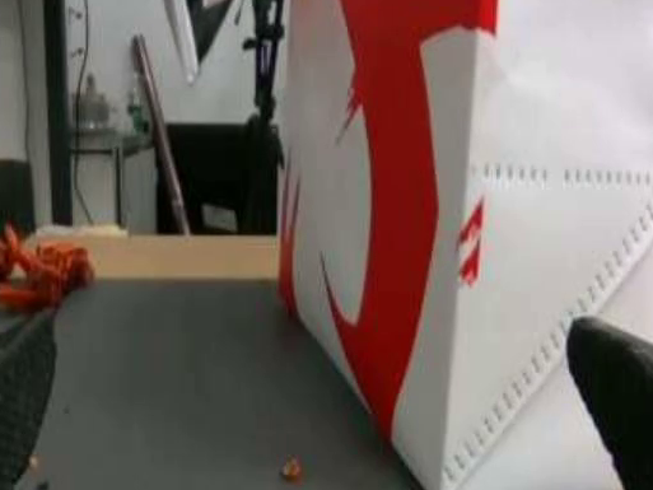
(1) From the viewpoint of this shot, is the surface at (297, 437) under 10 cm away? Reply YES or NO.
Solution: NO
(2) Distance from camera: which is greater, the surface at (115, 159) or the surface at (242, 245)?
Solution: the surface at (115, 159)
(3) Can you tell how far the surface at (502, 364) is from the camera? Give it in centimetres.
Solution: 21.7 cm
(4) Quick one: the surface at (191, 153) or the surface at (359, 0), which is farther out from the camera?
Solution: the surface at (191, 153)
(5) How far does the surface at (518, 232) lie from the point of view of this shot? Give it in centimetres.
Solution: 21.5 cm
